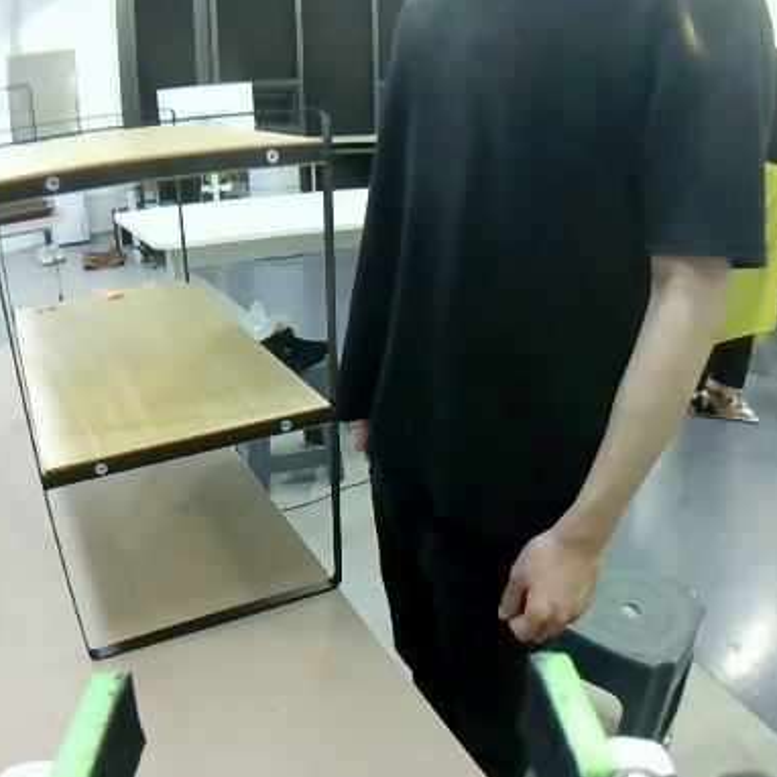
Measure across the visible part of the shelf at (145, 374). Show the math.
Actual size ≈ 19.8 cm
Opposite edges: (29, 400), (264, 348)
Apparent size = √((264 − 29)² + (400 − 348)²) = 241 px
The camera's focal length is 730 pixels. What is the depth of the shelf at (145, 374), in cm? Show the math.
Depth = focal length × actual size ÷ apparent size = 730 × 19.8 ÷ 241 = 60.0 cm
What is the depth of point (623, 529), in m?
2.053
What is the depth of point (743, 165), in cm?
42.5
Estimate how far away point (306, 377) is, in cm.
229.2
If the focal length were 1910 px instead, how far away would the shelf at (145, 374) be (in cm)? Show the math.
Depth = focal length × actual size ÷ apparent size = 1910 × 19.8 ÷ 241 = 156.9 cm
